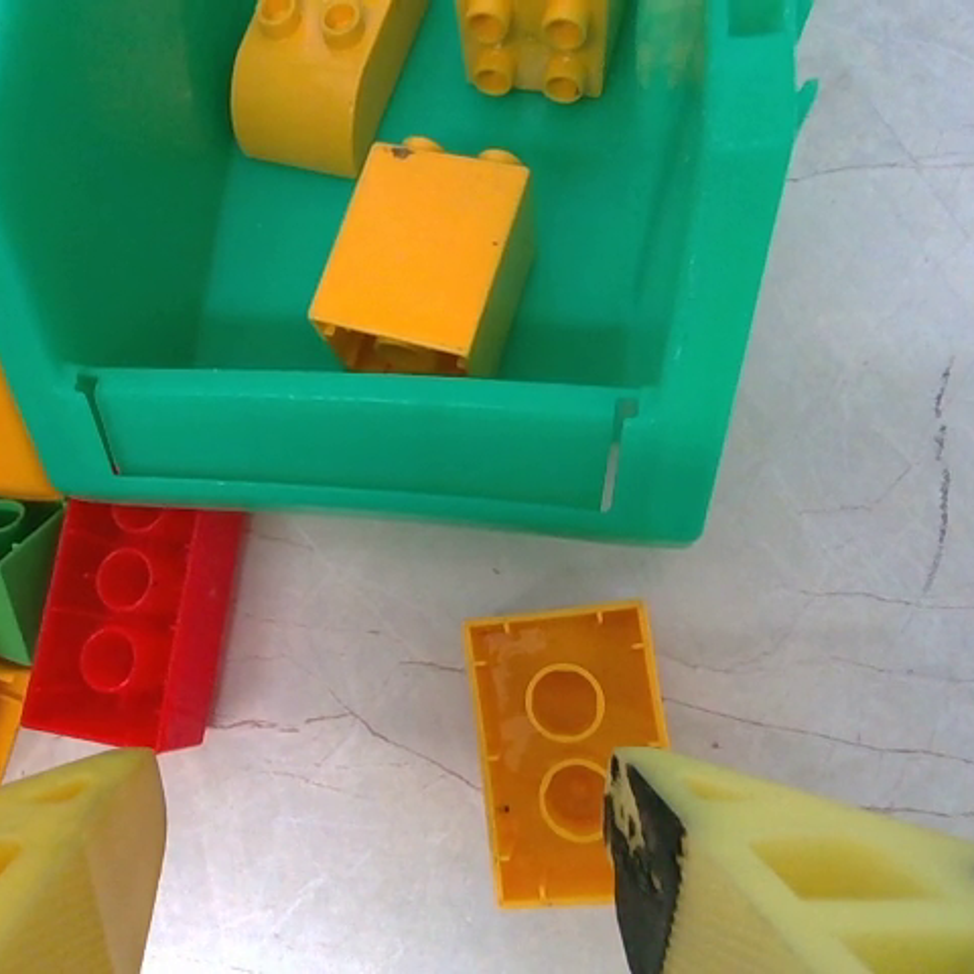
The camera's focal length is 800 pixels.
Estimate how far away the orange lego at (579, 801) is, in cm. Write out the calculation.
Real size ≈ 4.7 cm
Edges: (556, 611), (592, 905)
Size in pixels = √((592 - 556)² + (905 - 611)²) = 296 px
Distance from the camera = focal length · real size / size in pixels = 800 · 4.7 / 296 = 12.7 cm
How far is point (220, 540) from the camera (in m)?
0.166
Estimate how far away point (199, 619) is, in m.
0.161
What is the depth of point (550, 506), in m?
0.133
